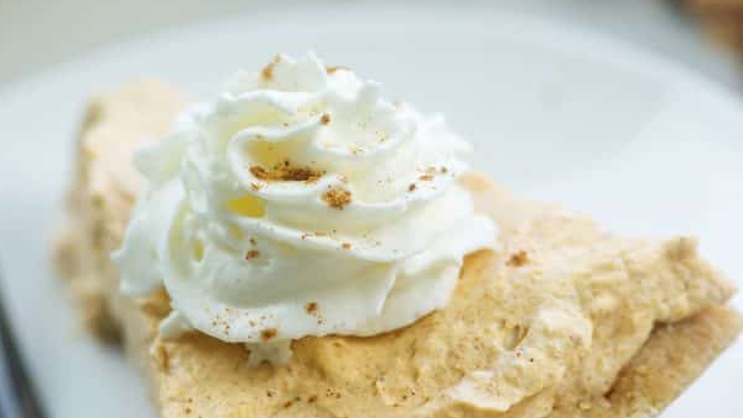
* **the whipped cream swirl range from camera:** 31.4cm
* **the whipped cream swirl width across:** 4.9cm
